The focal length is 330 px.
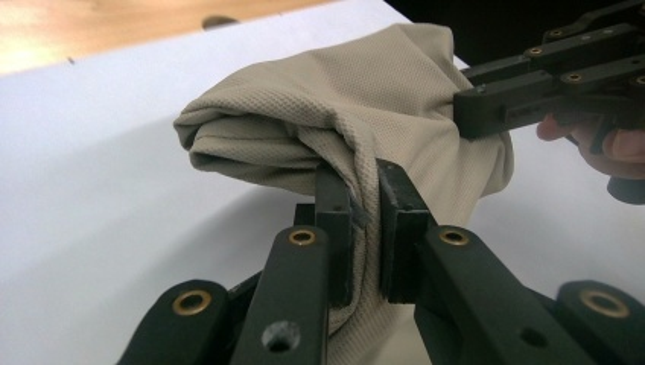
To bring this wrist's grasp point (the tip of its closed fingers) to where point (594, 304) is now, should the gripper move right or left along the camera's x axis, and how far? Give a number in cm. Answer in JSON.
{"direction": "right", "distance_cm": 3.7}

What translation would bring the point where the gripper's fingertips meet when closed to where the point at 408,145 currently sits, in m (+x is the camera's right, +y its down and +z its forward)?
(0.021, -0.015, 0.007)

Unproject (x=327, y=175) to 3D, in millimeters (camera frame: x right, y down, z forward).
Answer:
(2, -2, 100)

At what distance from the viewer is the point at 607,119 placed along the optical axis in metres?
0.157

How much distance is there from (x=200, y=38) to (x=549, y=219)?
0.346 meters

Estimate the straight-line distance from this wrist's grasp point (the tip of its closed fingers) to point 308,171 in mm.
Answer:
20

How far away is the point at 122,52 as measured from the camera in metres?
0.232

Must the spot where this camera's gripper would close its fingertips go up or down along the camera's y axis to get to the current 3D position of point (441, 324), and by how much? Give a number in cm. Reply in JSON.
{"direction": "down", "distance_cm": 2.7}

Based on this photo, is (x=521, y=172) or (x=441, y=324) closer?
(x=441, y=324)

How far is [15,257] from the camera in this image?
141 millimetres

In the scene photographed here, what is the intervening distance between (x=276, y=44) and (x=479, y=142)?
21.7 cm

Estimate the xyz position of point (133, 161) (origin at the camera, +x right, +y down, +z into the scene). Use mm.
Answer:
(-107, -12, 186)

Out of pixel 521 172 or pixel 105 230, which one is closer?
pixel 105 230

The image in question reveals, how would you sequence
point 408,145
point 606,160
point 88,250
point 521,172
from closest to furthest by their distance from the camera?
point 408,145, point 88,250, point 606,160, point 521,172

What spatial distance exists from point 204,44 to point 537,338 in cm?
28.9

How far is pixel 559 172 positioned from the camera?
1.165ft

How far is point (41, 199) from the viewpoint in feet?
0.517

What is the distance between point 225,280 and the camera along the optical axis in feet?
0.548

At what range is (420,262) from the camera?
78 mm

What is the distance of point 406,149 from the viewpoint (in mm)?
118

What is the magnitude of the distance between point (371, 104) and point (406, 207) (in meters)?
0.068

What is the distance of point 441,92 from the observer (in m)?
0.148

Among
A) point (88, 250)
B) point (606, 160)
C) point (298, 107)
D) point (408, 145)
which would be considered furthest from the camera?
point (606, 160)

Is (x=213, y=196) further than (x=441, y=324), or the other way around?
(x=213, y=196)

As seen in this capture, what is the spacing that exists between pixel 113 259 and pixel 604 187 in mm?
471

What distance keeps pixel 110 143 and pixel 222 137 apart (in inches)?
4.57

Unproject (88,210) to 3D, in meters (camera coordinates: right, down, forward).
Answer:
(-0.116, 0.014, 0.162)
